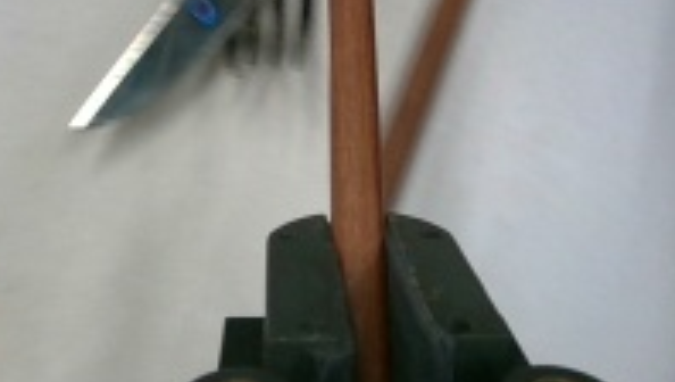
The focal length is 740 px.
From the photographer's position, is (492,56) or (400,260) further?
(492,56)

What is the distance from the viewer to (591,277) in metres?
0.166

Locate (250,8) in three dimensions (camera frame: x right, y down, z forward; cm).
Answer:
(-2.2, -4.5, 18.5)

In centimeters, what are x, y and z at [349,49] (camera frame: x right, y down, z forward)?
(0.2, -2.4, 12.7)

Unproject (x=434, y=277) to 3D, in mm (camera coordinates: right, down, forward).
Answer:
(11, 10, 88)

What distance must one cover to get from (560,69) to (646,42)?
0.081 ft

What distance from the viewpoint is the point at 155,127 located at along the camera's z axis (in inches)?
6.88

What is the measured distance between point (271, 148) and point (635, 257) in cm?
8.6

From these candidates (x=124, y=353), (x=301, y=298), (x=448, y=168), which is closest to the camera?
(x=301, y=298)

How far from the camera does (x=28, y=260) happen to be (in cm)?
15.9

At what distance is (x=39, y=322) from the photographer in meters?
0.154

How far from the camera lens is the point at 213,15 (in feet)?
0.589

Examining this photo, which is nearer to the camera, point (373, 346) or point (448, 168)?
point (373, 346)

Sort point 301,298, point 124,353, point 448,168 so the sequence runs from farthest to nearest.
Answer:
point 448,168
point 124,353
point 301,298

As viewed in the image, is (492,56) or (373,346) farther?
(492,56)

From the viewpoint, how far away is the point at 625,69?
19.0cm

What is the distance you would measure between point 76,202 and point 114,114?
22 millimetres

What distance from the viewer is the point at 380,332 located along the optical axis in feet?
0.303

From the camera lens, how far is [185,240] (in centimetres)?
16.4

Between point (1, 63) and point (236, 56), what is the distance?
0.058 metres

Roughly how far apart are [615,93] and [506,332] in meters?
0.128

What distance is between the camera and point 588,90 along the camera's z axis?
0.613 ft

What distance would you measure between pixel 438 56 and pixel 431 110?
1.5 cm
